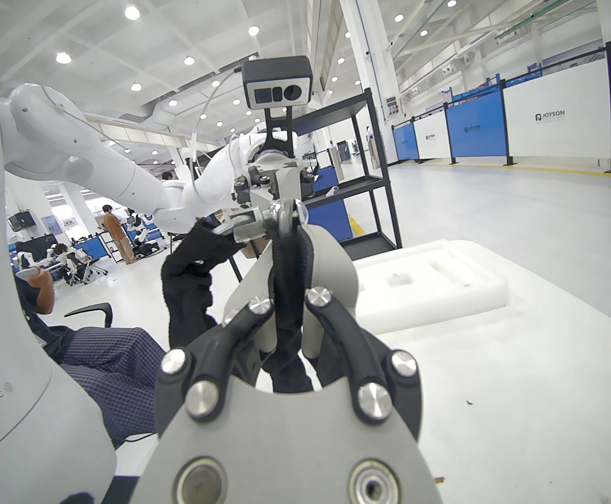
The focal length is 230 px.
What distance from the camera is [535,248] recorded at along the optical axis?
1.32m

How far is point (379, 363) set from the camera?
2.64 inches

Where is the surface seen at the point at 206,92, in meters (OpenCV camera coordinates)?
(-2.346, -4.026, 6.096)

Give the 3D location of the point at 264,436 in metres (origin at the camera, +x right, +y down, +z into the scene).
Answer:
(-0.007, 0.046, 0.052)

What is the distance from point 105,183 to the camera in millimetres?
425

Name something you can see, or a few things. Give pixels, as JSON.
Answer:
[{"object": "chrome lock", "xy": [282, 217]}]

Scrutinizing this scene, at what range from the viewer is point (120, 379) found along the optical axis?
29.61 inches

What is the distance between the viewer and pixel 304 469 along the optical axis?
0.05m

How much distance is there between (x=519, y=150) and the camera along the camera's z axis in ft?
8.83

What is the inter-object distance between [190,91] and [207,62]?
4.205 feet

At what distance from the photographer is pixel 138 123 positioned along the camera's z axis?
6.12 meters

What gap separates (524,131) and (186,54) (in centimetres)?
619.1

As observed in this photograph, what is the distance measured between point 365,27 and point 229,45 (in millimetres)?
2949

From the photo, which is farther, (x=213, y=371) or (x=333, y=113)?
(x=333, y=113)

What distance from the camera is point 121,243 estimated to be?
5.04 meters

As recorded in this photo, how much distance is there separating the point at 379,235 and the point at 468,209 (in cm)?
154.4

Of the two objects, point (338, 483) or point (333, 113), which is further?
point (333, 113)

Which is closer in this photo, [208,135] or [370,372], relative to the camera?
[370,372]
